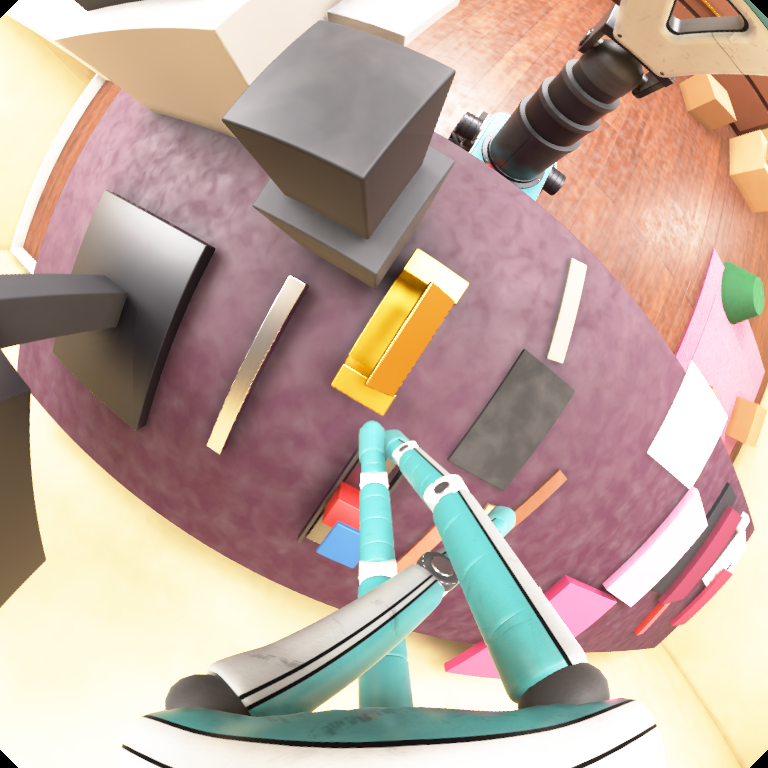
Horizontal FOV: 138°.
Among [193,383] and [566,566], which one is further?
[566,566]

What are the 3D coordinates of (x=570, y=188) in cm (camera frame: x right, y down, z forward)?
(82.3, -86.3, 105.8)

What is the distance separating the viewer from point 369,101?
0.325 ft

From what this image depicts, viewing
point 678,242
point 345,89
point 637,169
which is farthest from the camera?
point 678,242

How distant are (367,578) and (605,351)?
1.686 feet

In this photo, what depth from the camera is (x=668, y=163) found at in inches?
38.80

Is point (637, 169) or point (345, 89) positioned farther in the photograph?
point (637, 169)

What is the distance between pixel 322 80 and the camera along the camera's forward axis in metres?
0.095

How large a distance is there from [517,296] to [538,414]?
0.180 meters

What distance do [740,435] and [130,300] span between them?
310.3 centimetres

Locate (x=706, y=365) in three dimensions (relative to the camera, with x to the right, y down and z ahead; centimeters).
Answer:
(198.5, -11.4, 124.7)

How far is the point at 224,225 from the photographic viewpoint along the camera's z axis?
37.6 centimetres

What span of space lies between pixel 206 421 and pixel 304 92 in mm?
461

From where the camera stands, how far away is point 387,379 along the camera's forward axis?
1.048ft

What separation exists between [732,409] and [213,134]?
3069mm

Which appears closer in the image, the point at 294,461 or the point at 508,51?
the point at 294,461

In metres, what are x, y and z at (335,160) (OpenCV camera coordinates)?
(-0.020, -0.090, 0.106)

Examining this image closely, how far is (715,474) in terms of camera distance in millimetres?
529

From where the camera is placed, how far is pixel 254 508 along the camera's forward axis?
48.1cm

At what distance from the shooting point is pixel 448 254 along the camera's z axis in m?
0.398

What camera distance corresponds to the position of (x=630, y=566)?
1.783ft

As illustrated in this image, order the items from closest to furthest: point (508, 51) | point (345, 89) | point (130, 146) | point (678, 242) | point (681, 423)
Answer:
point (345, 89)
point (130, 146)
point (681, 423)
point (508, 51)
point (678, 242)

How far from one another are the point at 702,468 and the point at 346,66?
3.310 ft
